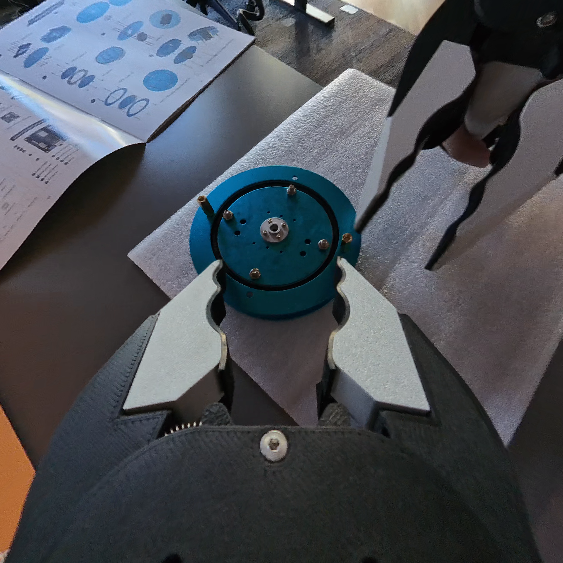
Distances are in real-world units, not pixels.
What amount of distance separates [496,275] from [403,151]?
0.12 m

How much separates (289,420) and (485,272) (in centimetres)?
17.5

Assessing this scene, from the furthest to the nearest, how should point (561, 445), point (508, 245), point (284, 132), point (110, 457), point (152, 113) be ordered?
point (152, 113) > point (284, 132) > point (508, 245) > point (561, 445) > point (110, 457)

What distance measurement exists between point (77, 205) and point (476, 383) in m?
0.35

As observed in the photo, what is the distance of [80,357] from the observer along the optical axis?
6.64 inches

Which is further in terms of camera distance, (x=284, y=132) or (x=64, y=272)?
(x=284, y=132)

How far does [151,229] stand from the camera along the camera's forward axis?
20.6 centimetres

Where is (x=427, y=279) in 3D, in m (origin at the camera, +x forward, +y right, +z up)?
(0.174, 0.108, 0.001)

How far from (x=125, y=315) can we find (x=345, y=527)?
0.19 m

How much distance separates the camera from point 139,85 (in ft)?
0.90

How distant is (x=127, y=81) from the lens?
0.28 meters

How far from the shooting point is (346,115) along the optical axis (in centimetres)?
24.0

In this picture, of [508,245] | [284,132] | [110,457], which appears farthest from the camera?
[284,132]

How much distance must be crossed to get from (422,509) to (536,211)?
25.2 cm

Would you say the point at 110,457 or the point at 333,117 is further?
the point at 333,117

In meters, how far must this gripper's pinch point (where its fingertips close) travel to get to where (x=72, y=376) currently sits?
0.17

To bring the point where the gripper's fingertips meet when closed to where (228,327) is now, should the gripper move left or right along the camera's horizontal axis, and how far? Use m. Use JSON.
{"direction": "left", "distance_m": 0.037}

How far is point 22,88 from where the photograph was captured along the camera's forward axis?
26.9cm

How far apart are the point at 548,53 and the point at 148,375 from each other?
0.21 m

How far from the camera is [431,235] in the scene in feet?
0.61

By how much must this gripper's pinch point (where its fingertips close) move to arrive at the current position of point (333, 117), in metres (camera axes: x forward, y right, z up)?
(0.087, 0.053, 0.152)

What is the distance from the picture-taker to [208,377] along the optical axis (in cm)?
6.8

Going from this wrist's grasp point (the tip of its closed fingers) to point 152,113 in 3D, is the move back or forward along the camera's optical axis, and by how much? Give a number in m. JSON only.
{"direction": "forward", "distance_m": 0.105}

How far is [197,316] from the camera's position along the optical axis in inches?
3.56

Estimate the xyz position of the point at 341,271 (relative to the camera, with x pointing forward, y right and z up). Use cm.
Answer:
(11.9, 3.0, 0.5)

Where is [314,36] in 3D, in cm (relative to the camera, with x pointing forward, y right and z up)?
(151.3, 21.1, 157.1)

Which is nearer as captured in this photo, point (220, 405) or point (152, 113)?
point (220, 405)
